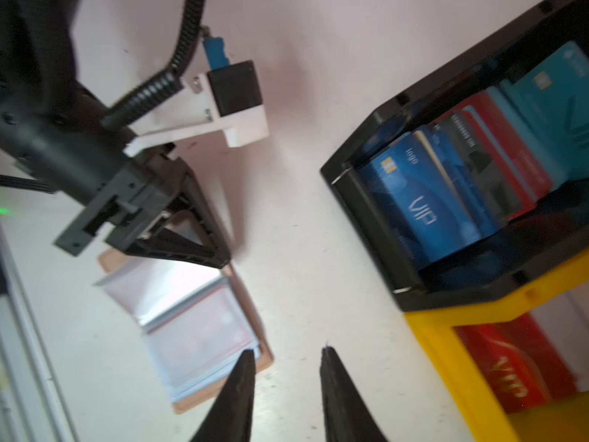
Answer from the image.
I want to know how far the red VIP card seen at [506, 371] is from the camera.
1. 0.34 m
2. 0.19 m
2.
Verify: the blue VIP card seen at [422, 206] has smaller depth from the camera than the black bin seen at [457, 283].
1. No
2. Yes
1.
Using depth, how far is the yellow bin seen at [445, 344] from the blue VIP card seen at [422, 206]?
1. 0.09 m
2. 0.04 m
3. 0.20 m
1.
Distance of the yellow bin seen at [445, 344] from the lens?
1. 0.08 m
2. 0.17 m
2.
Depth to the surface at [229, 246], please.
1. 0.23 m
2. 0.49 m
1.
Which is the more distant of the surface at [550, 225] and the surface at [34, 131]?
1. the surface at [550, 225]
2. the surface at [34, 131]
1.
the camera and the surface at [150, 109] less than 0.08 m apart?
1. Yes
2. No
2.
